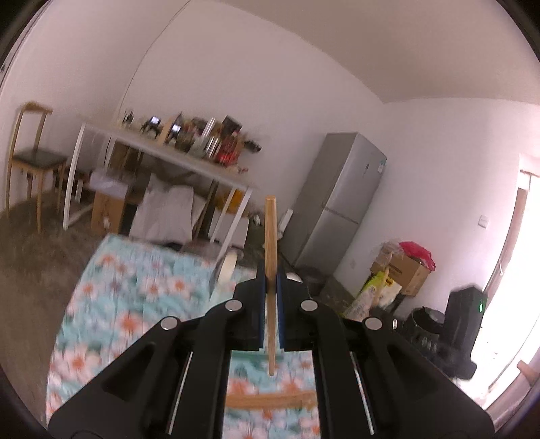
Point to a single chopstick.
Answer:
(270,237)

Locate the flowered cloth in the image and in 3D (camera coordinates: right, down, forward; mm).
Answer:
[118, 304], at (-260, 153, 258)

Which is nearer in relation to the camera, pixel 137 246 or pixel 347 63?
pixel 137 246

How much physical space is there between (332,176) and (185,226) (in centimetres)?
153.6

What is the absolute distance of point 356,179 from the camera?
2084 mm

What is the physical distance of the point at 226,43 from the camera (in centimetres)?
180.6

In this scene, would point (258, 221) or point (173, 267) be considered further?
point (258, 221)

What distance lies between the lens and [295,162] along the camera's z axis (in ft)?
8.095

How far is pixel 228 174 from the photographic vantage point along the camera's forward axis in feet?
3.773

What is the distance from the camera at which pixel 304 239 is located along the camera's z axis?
217.6 centimetres

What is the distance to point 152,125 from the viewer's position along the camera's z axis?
1239 millimetres

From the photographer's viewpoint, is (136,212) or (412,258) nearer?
(136,212)

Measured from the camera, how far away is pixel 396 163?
213.0cm

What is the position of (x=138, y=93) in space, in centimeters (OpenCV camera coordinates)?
(-150.7, -138.2, 168.9)

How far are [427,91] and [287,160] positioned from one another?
2141 mm

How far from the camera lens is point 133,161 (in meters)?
1.610

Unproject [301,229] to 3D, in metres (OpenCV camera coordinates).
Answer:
(0.334, 0.160, 2.283)

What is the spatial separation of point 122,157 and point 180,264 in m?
1.542

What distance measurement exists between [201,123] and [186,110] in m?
0.285
